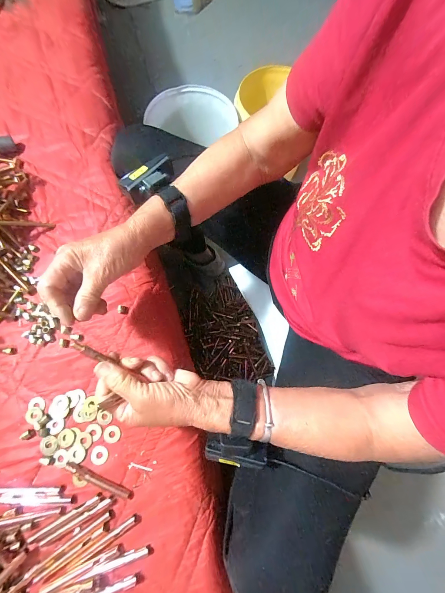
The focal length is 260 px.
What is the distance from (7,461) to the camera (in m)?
0.33

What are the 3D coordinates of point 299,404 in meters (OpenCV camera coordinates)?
(0.086, 0.121, 0.287)

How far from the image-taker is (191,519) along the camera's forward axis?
0.31m

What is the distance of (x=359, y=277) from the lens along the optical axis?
0.848ft

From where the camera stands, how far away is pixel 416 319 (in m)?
0.21

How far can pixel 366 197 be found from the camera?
0.22m

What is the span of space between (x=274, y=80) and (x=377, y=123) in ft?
2.51

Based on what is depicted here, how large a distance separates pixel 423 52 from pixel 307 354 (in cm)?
38.9

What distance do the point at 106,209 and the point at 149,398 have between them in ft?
1.06

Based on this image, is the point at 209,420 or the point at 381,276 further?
the point at 209,420

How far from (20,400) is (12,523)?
139 millimetres

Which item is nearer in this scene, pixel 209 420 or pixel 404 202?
pixel 404 202

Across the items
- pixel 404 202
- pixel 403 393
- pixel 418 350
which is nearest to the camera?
pixel 404 202

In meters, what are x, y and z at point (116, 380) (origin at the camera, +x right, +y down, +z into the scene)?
(-0.108, 0.085, 0.261)

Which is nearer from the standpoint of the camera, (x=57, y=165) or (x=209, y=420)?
(x=209, y=420)

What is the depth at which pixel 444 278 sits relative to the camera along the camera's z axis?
18.5 centimetres

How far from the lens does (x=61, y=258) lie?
0.875 feet

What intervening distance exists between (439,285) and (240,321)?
57.7cm

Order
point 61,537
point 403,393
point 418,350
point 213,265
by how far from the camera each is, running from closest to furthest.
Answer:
point 418,350
point 403,393
point 61,537
point 213,265

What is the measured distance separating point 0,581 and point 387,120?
591 millimetres

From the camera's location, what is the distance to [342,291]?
0.28m

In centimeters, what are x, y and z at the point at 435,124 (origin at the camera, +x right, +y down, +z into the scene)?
(13.6, -11.0, 16.3)

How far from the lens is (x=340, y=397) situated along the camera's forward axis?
0.964 ft
